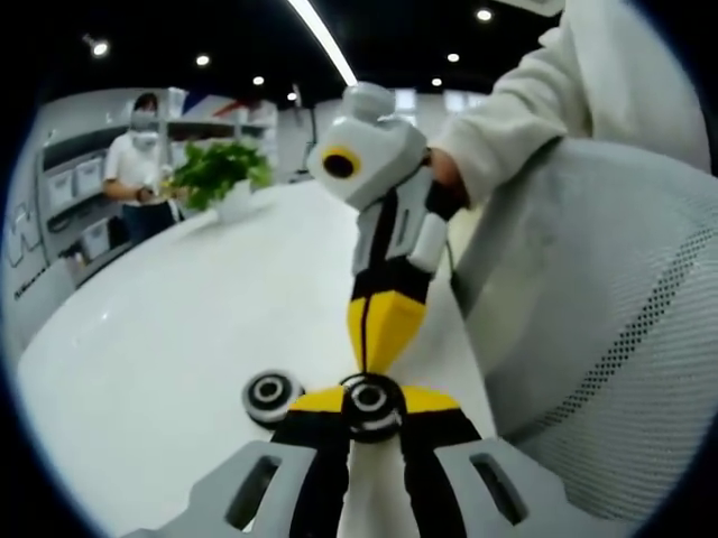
**Question:** Is the green plant located at (219, 168) less than 100 cm away from where the picture was taken? Return a boolean.
**Answer:** true

**Question:** Assess if the metal wheel located at (370, 401) is at a larger distance from the camera than the spot at pixel (332, 268). Return a boolean.
**Answer:** false

**Question:** Measure the metal wheel located at (370, 401) to the green plant located at (219, 168), straight line. Give it in cm.
**Answer:** about 76 cm

**Question:** distance camera the spot at pixel (461, 364)
Give it in cm.
**Answer:** about 16 cm

**Question:** I need to know if the spot at pixel (248, 396) is closer than 22 cm to the camera. Return a boolean.
**Answer:** true

**Question:** Give me the range from the camera to the spot at pixel (257, 414). Give it in cm.
**Answer:** about 12 cm

**Question:** How much distance separates the camera from the spot at pixel (313, 271)? Give it in cm.
**Answer:** about 32 cm

**Question:** Say how much deeper the spot at pixel (407, 101) sits than the spot at pixel (545, 184). Give it in cm.
**Answer:** about 386 cm

